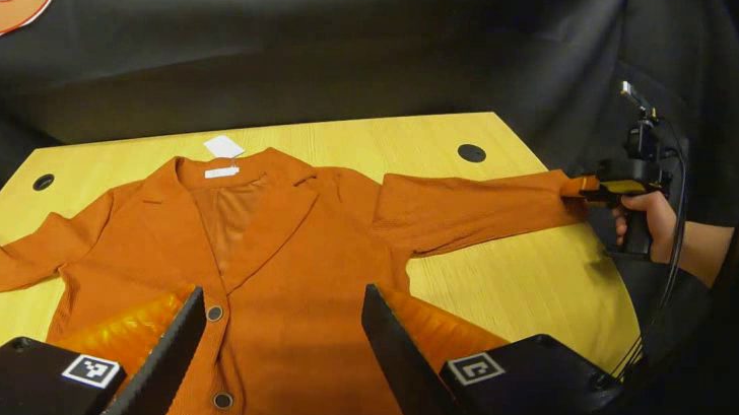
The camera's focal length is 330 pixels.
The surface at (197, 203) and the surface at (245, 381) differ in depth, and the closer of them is the surface at (245, 381).
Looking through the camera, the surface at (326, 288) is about 0.34 m away.
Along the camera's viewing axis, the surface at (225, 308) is 0.30 m out.
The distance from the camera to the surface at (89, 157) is 0.48 m.
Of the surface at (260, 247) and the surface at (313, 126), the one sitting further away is the surface at (313, 126).
